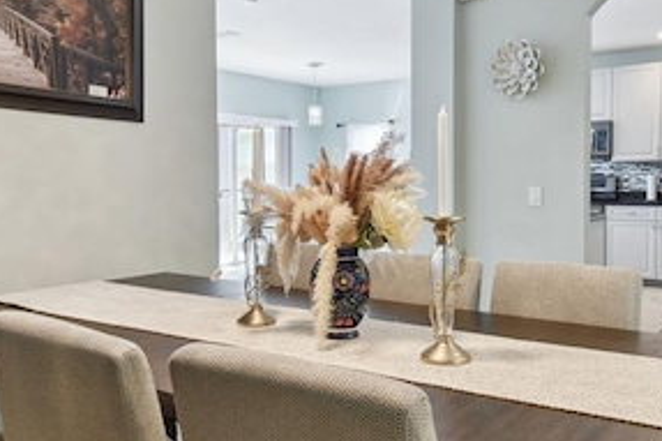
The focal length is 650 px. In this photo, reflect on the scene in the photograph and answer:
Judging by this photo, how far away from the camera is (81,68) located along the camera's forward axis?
2837 mm

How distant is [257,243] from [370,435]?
39.7 inches

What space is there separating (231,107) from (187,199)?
5.03 m

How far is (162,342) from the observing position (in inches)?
63.2

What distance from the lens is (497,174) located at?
13.2ft

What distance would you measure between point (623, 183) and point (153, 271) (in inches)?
222

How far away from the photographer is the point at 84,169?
2895 mm

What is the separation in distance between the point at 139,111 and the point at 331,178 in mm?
1857

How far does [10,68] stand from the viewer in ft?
8.55

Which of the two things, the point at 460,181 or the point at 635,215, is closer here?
the point at 460,181

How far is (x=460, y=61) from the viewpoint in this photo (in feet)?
13.4

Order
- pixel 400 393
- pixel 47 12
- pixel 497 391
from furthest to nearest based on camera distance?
pixel 47 12 → pixel 497 391 → pixel 400 393

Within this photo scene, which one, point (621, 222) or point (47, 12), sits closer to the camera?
point (47, 12)

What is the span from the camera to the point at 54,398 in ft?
3.65

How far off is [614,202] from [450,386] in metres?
6.25

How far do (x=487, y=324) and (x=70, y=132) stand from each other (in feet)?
6.59

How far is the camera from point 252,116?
335 inches

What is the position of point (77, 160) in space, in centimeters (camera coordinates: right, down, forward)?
(-110, -27, 286)

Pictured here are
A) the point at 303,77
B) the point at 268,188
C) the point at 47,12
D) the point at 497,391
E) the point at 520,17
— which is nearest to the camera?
the point at 497,391

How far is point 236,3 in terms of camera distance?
5007 millimetres

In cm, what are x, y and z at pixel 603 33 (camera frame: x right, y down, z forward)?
(265, -183, 612)

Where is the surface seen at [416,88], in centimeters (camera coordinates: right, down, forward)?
(57, -87, 420)

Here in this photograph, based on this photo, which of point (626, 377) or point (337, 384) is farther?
point (626, 377)
